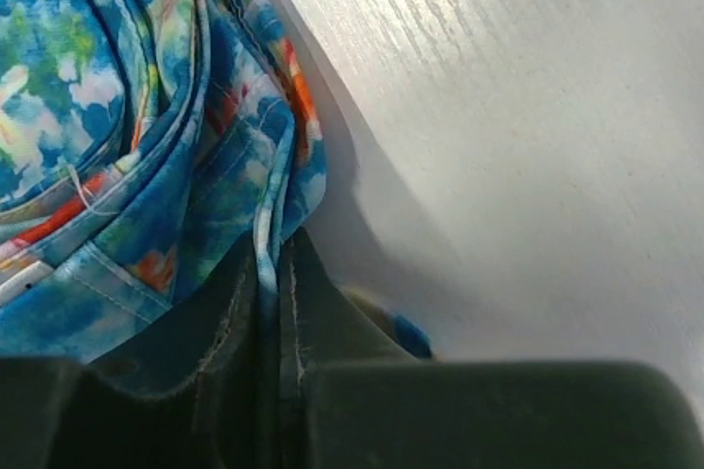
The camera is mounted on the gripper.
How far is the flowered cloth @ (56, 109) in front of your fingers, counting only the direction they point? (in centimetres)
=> Roughly 2.2 centimetres
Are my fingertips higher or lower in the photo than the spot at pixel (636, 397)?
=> Higher
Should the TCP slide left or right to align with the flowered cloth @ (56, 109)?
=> Left
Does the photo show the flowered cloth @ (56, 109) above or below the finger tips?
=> Above
